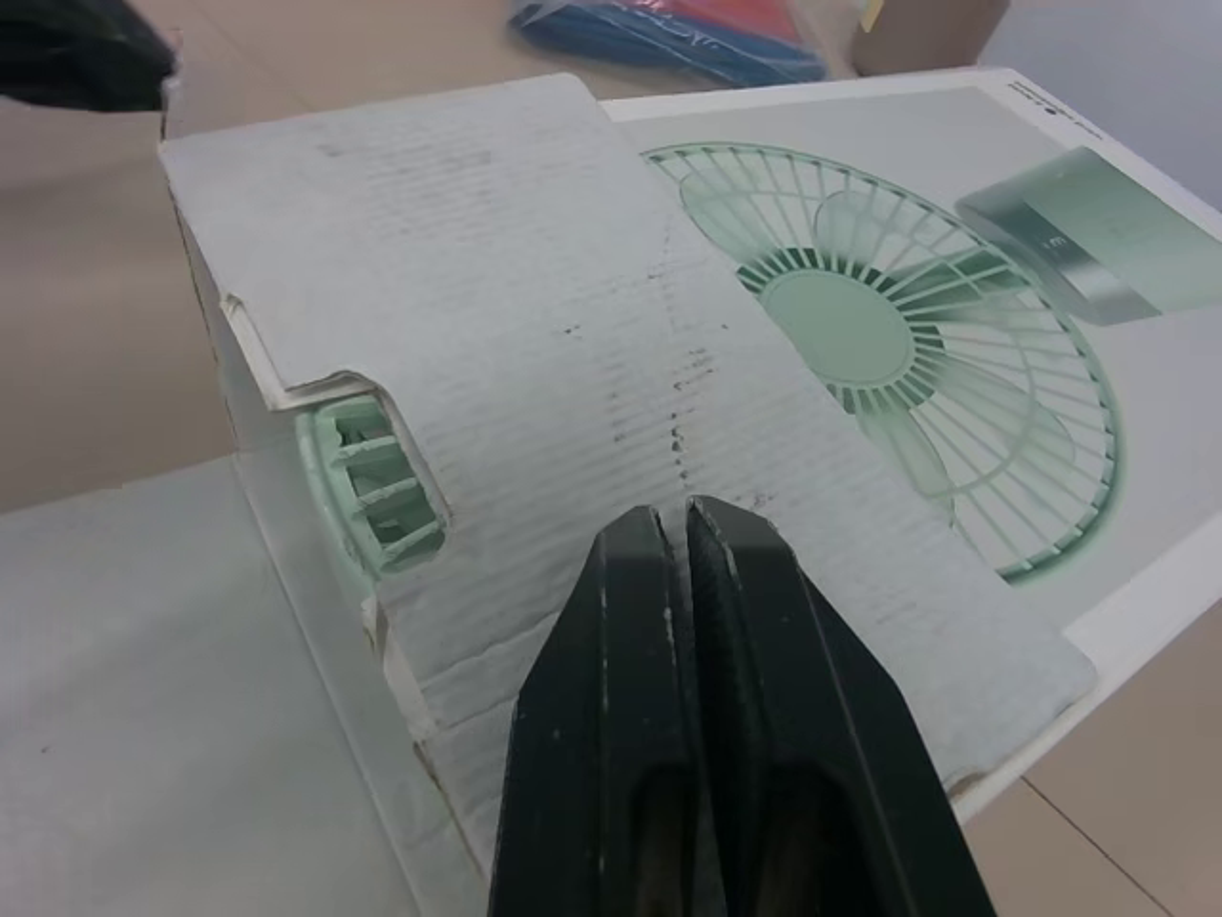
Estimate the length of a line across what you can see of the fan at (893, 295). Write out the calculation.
True size: about 10.5 cm
Edge pixels: (762, 147), (1097, 524)
Size in the image = sqrt((1097 - 762)^2 + (524 - 147)^2) = 504 px
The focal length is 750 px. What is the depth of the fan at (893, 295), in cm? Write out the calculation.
Depth = focal length * true size / size in the image = 750 * 10.5 / 504 = 15.6 cm
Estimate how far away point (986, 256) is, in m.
0.166
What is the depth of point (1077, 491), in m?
0.130
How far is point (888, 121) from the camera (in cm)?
19.6
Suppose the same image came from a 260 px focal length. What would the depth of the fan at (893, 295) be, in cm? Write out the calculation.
Depth = focal length * true size / size in the image = 260 * 10.5 / 504 = 5.4 cm
